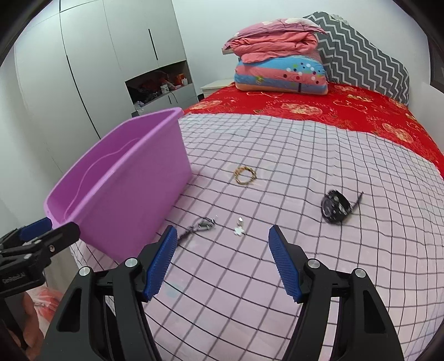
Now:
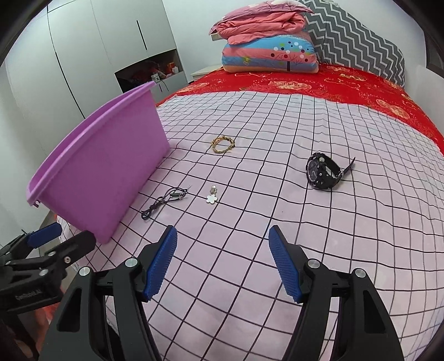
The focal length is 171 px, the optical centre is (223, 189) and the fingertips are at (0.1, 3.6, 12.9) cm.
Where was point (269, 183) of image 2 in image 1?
[289, 217]
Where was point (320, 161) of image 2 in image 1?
[335, 200]
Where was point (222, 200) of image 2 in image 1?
[249, 232]
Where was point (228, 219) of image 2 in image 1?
[255, 250]
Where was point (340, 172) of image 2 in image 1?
[350, 207]
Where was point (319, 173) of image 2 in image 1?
[333, 211]
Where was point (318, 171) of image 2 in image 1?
[332, 209]
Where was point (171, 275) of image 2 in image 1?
[204, 298]
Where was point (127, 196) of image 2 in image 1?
[154, 223]
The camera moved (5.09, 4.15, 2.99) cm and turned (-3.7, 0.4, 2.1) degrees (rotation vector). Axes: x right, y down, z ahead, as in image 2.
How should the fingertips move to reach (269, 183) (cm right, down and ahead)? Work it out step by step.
In image 1: (289, 217)
Lens distortion: too large to triangulate
Depth: about 29.4 cm
Right of the camera: about 8.1 cm
Down from the camera: about -1.1 cm
Offset = (right, down, depth) - fingertips = (8.1, -1.1, 29.4) - (0.1, 3.6, 12.9) = (8.0, -4.7, 16.5) cm
Between the fingers? no
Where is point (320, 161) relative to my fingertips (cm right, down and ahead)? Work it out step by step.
In image 1: (335, 200)
Lens distortion: too large to triangulate
Depth: about 24.6 cm
Right of the camera: about 16.1 cm
Down from the camera: about -4.6 cm
Offset = (right, down, depth) - fingertips = (16.1, -4.6, 24.6) - (0.1, 3.6, 12.9) = (16.0, -8.2, 11.7) cm
Between the fingers? no
